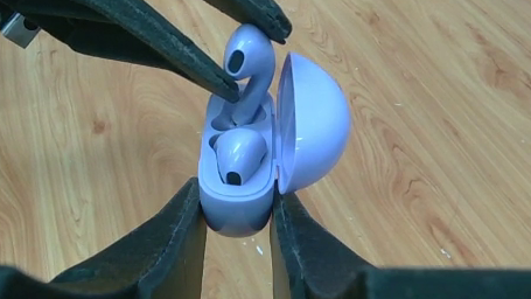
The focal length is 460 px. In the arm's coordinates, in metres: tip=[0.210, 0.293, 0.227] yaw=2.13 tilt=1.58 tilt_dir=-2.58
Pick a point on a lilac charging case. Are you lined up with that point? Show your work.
Lilac charging case: pixel (305, 129)
Going straight down, the gripper lands at: (239, 190)
Offset right in the image ≈ 0.015 m
Offset up in the image ≈ -0.010 m (measured parallel to the ground, though from here the point appears above the landing spot)
Image right, in the arm's axes = (cos(yaw), sin(yaw)) = (cos(2.13), sin(2.13)) = (-0.531, 0.848)
Image up, in the arm's axes = (-sin(yaw), cos(yaw)) = (-0.848, -0.531)
Move = offset right × image right + offset up × image up = 0.015 × (-0.531, 0.848) + (-0.010) × (-0.848, -0.531) = (0.001, 0.018) m
Goal = tip + move = (0.210, 0.293) + (0.001, 0.018) = (0.211, 0.311) m
Distance to move = √(0.001² + 0.018²) = 0.018 m
Lined up (within 0.02 m)? 0.018 < 0.02, so yes
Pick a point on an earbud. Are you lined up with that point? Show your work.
Earbud: pixel (251, 55)
Going straight down, the gripper lands at: (239, 190)
Offset right in the image ≈ 0.001 m
Offset up in the image ≈ 0.010 m
Image right, in the arm's axes = (cos(yaw), sin(yaw)) = (cos(2.13), sin(2.13)) = (-0.531, 0.848)
Image up, in the arm's axes = (-sin(yaw), cos(yaw)) = (-0.848, -0.531)
Move = offset right × image right + offset up × image up = 0.001 × (-0.531, 0.848) + 0.010 × (-0.848, -0.531) = (-0.009, -0.004) m
Goal = tip + move = (0.210, 0.293) + (-0.009, -0.004) = (0.201, 0.289) m
Distance to move = √((-0.009)² + (-0.004)²) = 0.010 m
Lined up (within 0.02 m)? 0.010 < 0.02, so yes
